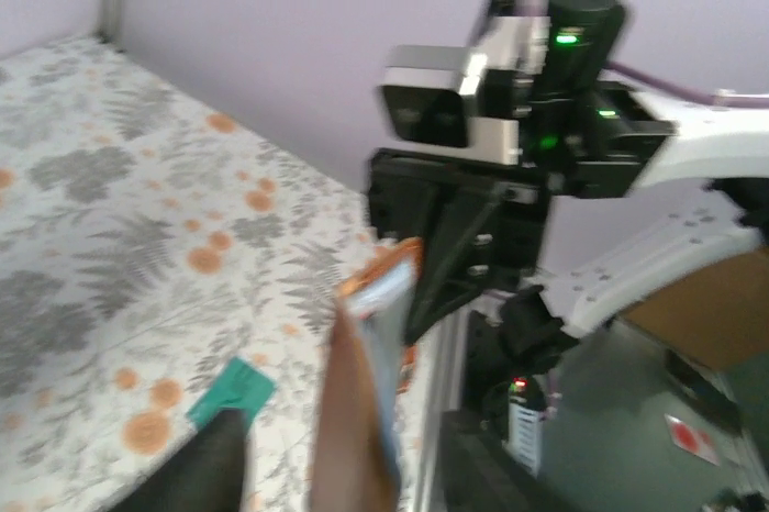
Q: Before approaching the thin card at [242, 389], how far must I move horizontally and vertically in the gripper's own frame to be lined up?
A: Left 102 millimetres, then down 251 millimetres
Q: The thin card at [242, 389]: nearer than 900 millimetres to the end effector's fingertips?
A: Yes
